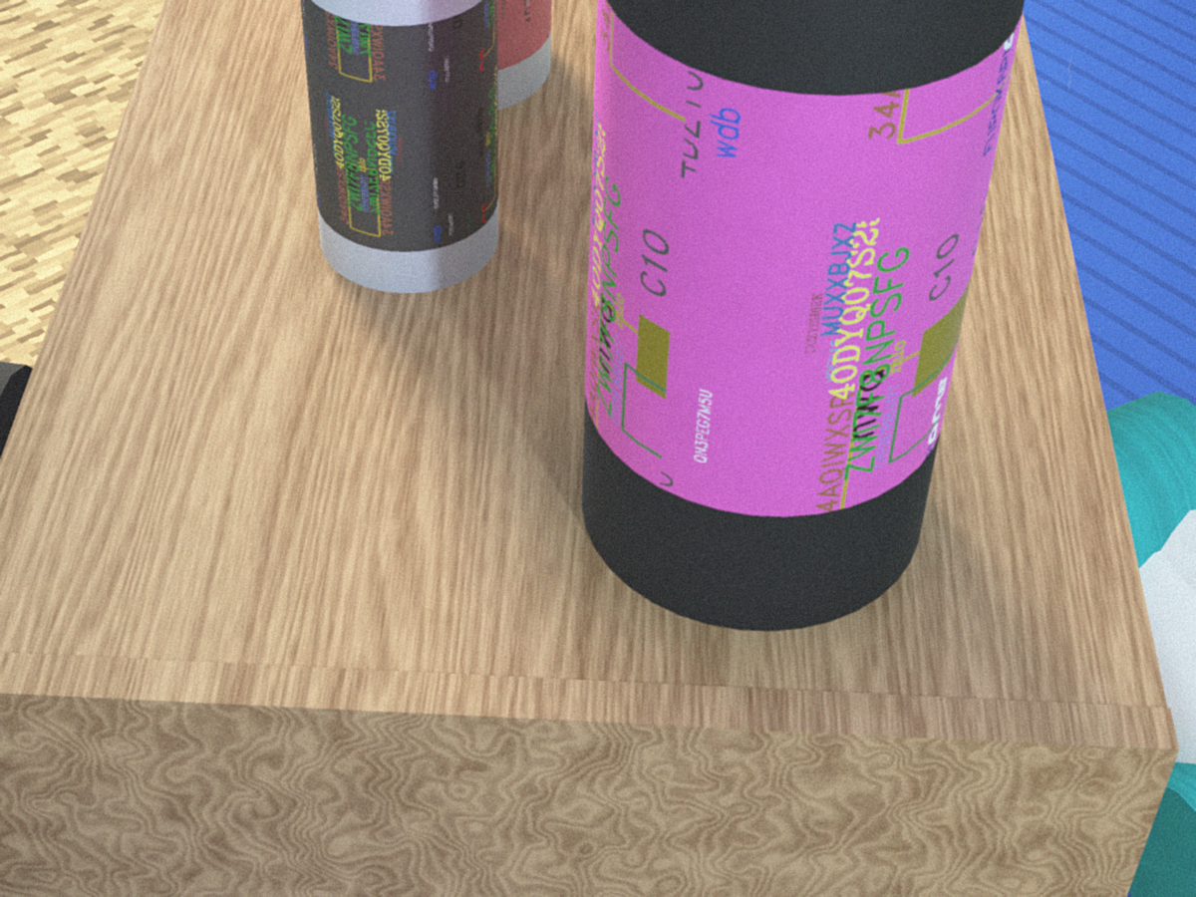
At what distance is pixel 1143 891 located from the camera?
2.598ft

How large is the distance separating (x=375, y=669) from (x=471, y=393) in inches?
3.95

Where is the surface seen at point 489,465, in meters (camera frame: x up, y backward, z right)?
(-0.005, -0.541, -0.028)

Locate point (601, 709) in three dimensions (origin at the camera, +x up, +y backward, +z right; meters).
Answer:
(-0.061, -0.482, 0.001)

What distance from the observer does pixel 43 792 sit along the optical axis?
507 mm

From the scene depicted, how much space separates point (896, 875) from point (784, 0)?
0.777 ft

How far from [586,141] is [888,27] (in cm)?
27.0

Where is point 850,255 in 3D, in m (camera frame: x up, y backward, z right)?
(0.040, -0.423, 0.052)

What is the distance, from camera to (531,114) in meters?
0.658

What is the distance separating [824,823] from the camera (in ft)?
1.652

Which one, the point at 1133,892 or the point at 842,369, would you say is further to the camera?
the point at 1133,892

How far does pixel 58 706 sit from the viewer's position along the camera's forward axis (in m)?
0.483

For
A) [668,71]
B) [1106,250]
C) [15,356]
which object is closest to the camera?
[668,71]

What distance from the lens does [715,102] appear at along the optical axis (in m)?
0.402

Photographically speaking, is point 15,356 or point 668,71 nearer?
point 668,71

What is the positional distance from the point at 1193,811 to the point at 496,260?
0.339 metres

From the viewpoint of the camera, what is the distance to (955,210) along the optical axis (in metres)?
0.431

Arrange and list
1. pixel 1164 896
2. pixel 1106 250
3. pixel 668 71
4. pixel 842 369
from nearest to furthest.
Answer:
pixel 668 71
pixel 842 369
pixel 1164 896
pixel 1106 250

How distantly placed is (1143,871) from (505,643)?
0.388 m

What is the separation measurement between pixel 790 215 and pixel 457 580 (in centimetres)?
14.5

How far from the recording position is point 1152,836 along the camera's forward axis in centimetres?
77.4

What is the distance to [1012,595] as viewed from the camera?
51.3 centimetres
